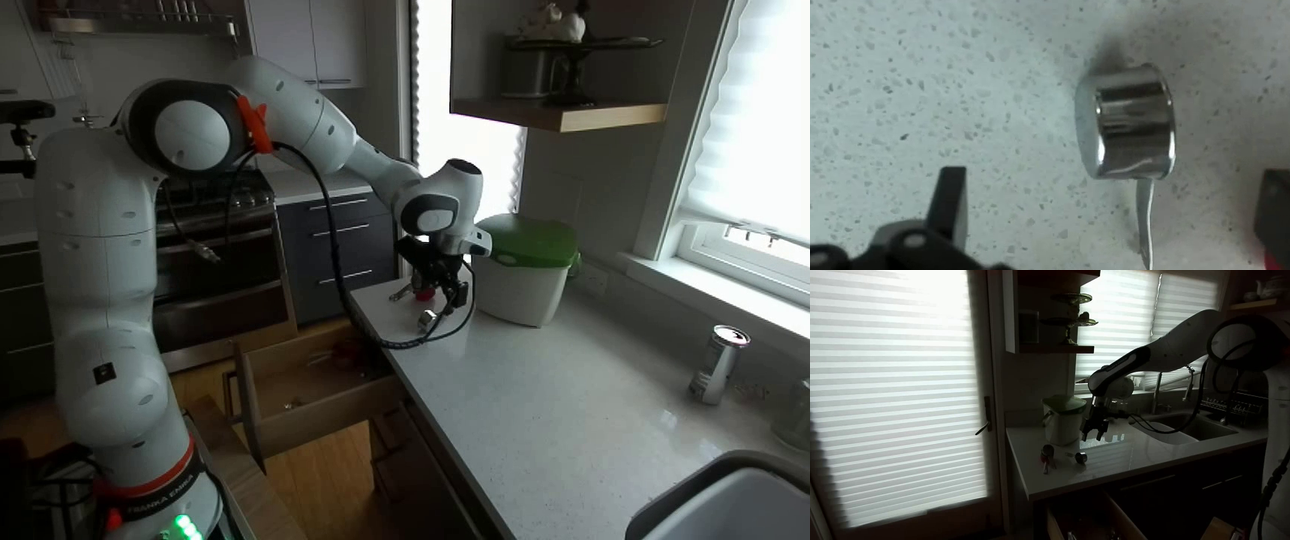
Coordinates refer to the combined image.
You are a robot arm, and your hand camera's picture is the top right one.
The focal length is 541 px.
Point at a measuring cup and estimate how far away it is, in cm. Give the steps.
Position in the image: (1127, 124)
Opposite edges: (1087, 173), (1174, 165)
Apparent size = √((1174 - 1087)² + (173 - 165)²) = 87 px
Physical size ≈ 3.8 cm
Depth = focal length × physical size / apparent size = 541 × 3.8 / 87 = 23.6 cm
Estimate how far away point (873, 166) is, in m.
0.25
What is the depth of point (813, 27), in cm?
22.7
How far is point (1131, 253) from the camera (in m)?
0.31
